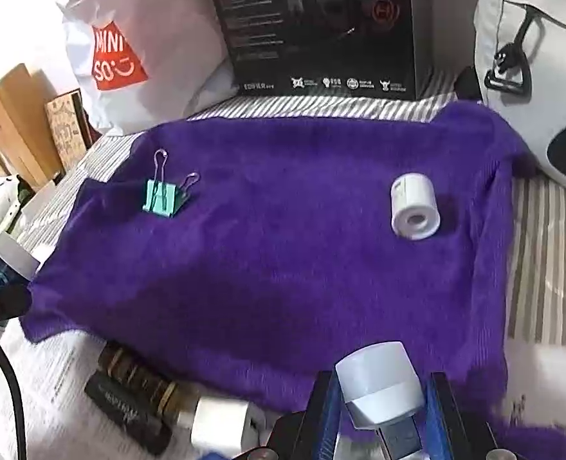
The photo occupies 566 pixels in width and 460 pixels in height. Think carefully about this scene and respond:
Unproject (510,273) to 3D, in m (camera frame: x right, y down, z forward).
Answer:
(0.135, 0.024, 0.208)

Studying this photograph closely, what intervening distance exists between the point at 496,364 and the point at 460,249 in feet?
0.311

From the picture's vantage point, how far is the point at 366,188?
11.15 inches

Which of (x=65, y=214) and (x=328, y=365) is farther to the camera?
(x=65, y=214)

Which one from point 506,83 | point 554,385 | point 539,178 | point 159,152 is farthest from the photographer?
point 159,152

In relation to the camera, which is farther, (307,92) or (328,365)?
(307,92)

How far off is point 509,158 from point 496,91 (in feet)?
0.171

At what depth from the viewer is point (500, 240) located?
186 mm

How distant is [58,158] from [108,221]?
702 mm

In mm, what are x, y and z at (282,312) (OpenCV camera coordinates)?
(-1, 49, 231)

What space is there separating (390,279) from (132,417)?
0.176 m

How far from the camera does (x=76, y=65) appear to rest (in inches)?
17.46

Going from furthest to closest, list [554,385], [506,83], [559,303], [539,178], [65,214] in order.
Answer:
1. [65,214]
2. [539,178]
3. [506,83]
4. [559,303]
5. [554,385]

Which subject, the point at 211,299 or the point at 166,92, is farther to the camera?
the point at 166,92

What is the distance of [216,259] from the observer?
27.8 cm

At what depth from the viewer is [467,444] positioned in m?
0.068

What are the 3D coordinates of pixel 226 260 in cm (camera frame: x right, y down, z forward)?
(-4.0, 2.0, 27.5)

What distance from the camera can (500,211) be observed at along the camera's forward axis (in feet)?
0.658

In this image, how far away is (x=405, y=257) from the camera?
0.759ft

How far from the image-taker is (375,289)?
0.223 metres

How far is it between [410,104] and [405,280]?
0.221 metres

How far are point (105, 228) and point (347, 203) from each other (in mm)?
213

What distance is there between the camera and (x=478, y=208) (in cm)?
23.3
